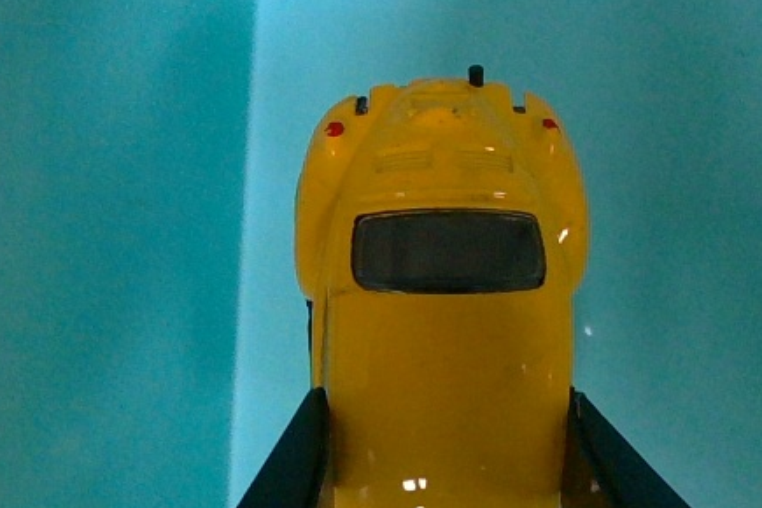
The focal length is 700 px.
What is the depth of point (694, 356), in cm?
18.5
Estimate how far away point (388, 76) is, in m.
0.218
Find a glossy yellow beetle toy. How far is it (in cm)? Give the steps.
Position in the image: (442, 205)
Opposite edges: (310, 353), (571, 353)
Size in the image = 571 - 310 = 261 px
Real size ≈ 3.6 cm
Depth = focal length * real size / size in the image = 700 * 3.6 / 261 = 9.7 cm
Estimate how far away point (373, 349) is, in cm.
9.2
